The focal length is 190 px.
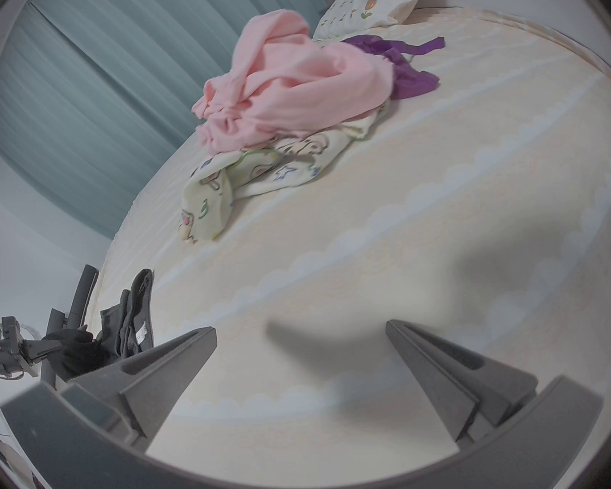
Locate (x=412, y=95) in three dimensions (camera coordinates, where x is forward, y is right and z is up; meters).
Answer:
(0.147, 0.115, 0.153)

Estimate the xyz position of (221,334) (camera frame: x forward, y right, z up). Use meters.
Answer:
(0.131, -0.064, -0.071)

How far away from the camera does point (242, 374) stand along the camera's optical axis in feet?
0.348

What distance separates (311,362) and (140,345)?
254mm

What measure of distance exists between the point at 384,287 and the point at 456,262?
1.55 inches

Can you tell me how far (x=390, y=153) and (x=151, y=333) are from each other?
1.059 ft

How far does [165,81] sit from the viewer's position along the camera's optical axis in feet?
2.667

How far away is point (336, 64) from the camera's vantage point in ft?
0.400

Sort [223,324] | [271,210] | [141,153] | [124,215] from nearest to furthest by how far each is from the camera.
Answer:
[223,324] → [271,210] → [141,153] → [124,215]

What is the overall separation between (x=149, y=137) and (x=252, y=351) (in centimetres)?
179.7

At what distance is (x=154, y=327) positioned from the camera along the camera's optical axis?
0.185 m

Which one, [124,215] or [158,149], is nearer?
[158,149]

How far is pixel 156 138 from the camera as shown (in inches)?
43.36

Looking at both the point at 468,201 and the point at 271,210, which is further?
the point at 271,210

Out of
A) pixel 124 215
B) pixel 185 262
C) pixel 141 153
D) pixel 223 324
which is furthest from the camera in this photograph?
pixel 124 215

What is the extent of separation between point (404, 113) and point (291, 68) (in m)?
0.113

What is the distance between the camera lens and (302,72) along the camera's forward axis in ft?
0.345

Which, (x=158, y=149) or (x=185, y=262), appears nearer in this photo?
(x=185, y=262)

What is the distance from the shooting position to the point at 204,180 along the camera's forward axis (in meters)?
0.157

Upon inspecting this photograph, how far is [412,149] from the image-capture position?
12.2 cm

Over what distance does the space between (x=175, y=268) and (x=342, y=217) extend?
8.61 inches

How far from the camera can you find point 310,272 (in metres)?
0.119

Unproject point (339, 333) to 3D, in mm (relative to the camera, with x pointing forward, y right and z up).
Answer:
(93, 18, -47)
